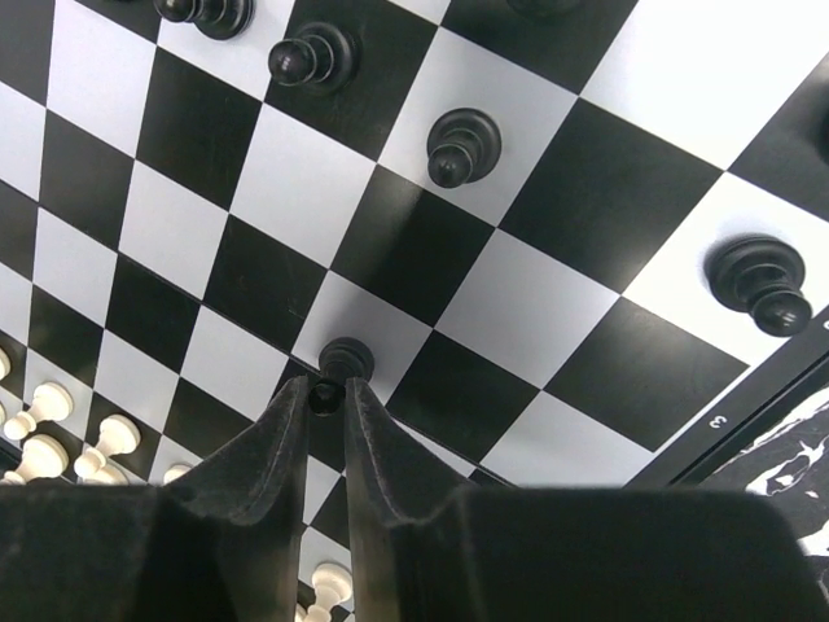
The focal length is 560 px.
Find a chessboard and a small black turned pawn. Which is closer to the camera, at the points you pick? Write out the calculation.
Chessboard: at (169, 219), depth ≈ 16.2 cm
Small black turned pawn: at (757, 266), depth ≈ 10.7 cm
Depths: 10.7 < 16.2
Answer: small black turned pawn
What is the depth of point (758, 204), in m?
0.11
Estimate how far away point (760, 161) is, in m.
0.10
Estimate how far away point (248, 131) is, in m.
0.14
